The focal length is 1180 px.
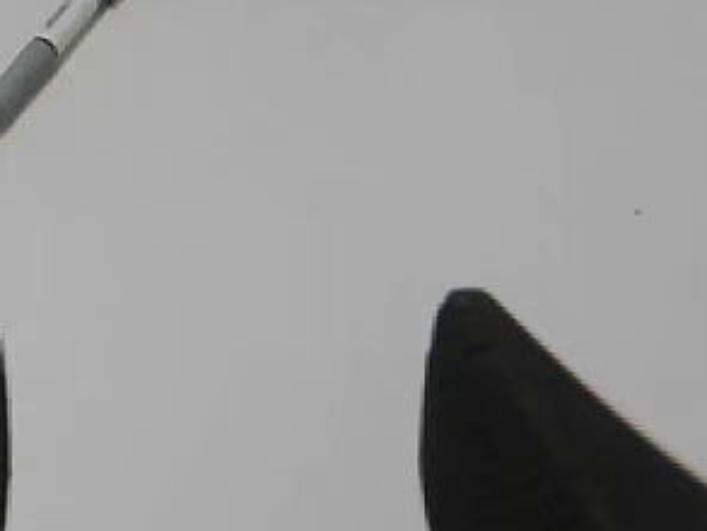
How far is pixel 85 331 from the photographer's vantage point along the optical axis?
0.375 meters

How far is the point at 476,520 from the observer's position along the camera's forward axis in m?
0.108

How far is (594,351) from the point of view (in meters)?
0.397

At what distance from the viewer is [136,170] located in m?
0.410

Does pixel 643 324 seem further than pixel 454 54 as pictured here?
No

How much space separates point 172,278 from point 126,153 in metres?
0.054

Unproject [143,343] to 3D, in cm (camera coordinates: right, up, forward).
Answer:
(-6.7, -2.5, 37.6)

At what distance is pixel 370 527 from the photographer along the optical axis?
0.356 metres

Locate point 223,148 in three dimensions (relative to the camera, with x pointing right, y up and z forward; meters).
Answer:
(-0.046, 0.042, 0.420)

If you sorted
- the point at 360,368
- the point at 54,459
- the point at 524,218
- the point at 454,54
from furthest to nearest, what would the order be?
the point at 454,54 > the point at 524,218 > the point at 360,368 > the point at 54,459

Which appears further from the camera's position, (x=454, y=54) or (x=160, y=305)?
(x=454, y=54)

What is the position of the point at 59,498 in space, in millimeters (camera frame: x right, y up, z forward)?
(-86, -67, 347)

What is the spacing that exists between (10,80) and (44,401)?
0.405ft

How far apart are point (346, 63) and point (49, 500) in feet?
0.646

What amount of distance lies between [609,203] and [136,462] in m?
0.188

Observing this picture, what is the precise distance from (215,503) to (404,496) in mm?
56

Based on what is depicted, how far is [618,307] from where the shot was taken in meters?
0.406

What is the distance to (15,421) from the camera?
14.04 inches

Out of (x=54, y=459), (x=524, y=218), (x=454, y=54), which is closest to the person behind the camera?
(x=54, y=459)

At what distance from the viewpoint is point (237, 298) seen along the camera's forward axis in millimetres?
389

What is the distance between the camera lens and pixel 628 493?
87 mm

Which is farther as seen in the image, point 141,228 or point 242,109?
point 242,109

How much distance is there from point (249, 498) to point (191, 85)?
0.158m
